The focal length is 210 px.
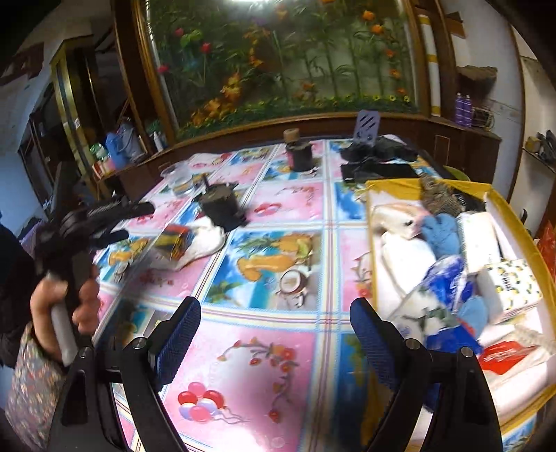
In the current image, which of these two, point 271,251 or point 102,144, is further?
point 102,144

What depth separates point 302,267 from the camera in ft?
0.809

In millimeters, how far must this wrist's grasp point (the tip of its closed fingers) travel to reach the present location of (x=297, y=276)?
111

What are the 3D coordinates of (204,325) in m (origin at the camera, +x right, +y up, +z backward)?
(-0.075, -0.091, -0.208)

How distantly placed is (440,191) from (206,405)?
363 millimetres

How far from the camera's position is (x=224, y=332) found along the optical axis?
7.78 inches

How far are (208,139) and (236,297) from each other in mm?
1393

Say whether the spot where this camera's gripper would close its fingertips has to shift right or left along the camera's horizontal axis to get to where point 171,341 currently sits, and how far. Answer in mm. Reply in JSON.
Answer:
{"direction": "left", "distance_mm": 44}

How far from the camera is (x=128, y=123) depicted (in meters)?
1.313

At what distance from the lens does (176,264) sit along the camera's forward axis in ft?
0.953

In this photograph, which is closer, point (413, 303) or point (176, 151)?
point (413, 303)

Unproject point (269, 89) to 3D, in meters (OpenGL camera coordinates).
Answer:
(-0.030, 0.976, -1.137)

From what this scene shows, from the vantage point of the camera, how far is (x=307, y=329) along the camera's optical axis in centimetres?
18.5

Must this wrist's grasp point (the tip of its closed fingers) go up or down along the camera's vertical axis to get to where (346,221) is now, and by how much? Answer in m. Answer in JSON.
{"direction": "up", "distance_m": 0.063}

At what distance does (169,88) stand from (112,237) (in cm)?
154.6

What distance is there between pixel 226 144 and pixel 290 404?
1.471 m

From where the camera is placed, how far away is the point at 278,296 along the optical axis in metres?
0.221

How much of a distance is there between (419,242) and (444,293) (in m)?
0.079

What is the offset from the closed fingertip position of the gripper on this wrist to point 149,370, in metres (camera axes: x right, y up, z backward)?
(-0.048, -0.012, 0.070)

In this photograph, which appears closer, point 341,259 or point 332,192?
point 341,259

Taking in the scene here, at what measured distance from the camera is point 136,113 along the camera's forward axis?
1.218 m

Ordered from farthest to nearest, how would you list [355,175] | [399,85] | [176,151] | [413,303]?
1. [176,151]
2. [399,85]
3. [355,175]
4. [413,303]

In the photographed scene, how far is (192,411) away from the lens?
134mm

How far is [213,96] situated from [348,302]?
1.514 m

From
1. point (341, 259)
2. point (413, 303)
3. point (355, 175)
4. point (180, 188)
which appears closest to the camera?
point (413, 303)

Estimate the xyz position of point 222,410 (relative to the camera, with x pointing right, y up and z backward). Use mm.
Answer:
(-44, -144, -135)

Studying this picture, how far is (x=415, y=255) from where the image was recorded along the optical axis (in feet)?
0.610
